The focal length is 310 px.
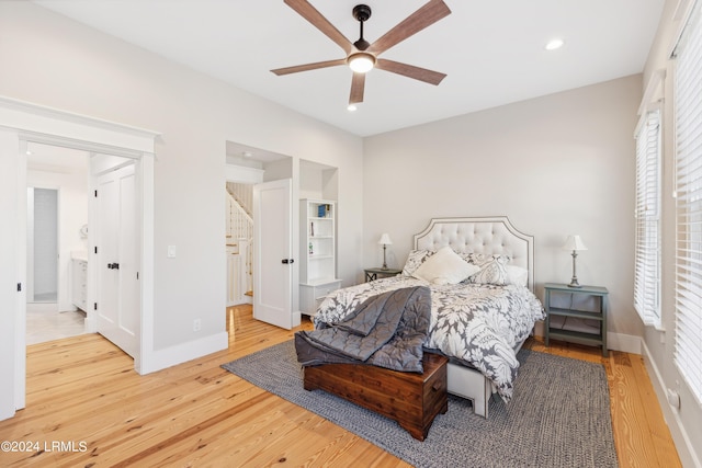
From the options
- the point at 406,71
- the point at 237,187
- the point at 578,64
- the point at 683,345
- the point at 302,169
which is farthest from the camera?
the point at 237,187

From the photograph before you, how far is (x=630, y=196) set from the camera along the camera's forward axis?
3379mm

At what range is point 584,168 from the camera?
3.62 meters

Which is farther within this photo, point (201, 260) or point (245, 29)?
point (201, 260)

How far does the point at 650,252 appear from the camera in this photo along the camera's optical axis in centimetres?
267

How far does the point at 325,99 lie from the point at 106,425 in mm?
3753

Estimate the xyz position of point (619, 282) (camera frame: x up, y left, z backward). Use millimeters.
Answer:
(-533, -2965, -3451)

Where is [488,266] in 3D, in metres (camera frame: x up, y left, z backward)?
(-0.39, -1.64, -3.71)

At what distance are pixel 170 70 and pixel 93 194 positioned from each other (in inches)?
84.1

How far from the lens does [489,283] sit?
142 inches

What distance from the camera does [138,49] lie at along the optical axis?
2.86 meters

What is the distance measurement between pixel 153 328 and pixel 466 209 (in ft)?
13.2

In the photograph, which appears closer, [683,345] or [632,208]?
[683,345]

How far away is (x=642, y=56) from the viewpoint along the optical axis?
299cm

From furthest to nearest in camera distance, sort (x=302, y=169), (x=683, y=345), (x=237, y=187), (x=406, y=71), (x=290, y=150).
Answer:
(x=237, y=187) → (x=302, y=169) → (x=290, y=150) → (x=406, y=71) → (x=683, y=345)

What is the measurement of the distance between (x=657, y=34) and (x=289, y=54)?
3.14 m

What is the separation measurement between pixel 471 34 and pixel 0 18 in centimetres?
351

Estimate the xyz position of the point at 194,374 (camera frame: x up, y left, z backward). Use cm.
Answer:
(-131, 145, -291)

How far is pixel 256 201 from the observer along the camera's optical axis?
473 cm

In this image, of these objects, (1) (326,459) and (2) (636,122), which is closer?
(1) (326,459)

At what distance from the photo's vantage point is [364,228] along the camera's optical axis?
550 cm

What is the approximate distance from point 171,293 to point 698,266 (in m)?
3.86

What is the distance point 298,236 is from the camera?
14.7ft
